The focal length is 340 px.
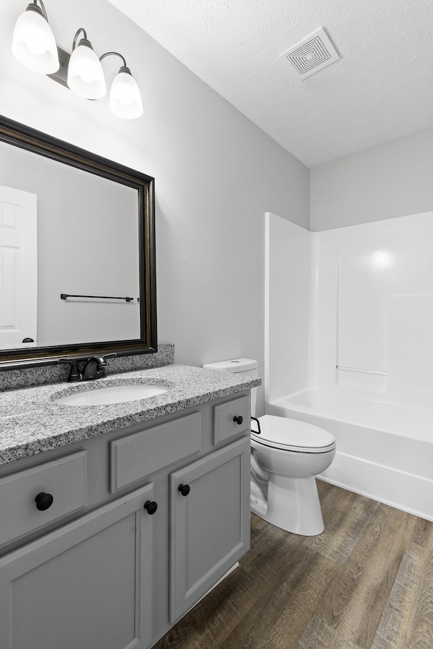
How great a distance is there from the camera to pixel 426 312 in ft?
8.16

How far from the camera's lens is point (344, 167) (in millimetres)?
2896

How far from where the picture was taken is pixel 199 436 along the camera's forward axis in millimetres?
1118

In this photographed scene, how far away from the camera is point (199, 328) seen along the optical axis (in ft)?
6.42

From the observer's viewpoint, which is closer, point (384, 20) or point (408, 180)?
point (384, 20)

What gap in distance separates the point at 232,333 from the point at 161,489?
4.27ft

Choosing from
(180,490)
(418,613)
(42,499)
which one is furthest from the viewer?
(418,613)

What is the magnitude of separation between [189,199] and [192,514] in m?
1.55

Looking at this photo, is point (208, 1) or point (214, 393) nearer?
point (214, 393)

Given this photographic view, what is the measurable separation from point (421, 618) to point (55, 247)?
77.5 inches

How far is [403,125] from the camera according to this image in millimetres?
2420

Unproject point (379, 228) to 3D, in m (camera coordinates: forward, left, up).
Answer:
(2.71, -1.31, 0.78)

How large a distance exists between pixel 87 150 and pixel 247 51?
40.8 inches

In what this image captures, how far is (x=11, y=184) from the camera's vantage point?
1.21 metres

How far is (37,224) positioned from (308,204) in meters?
2.49

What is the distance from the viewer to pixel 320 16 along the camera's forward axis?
1.54 meters

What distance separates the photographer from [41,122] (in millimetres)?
1277

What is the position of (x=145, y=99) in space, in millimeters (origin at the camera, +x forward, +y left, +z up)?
(1647, 349, 1100)

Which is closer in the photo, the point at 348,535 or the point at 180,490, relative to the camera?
the point at 180,490

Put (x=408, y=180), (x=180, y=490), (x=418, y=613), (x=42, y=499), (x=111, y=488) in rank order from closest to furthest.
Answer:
(x=42, y=499) < (x=111, y=488) < (x=180, y=490) < (x=418, y=613) < (x=408, y=180)

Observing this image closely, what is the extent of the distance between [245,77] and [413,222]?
5.23 feet

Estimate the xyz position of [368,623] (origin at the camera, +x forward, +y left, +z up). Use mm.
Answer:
(1225, -552, -1088)

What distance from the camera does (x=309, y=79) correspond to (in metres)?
1.95
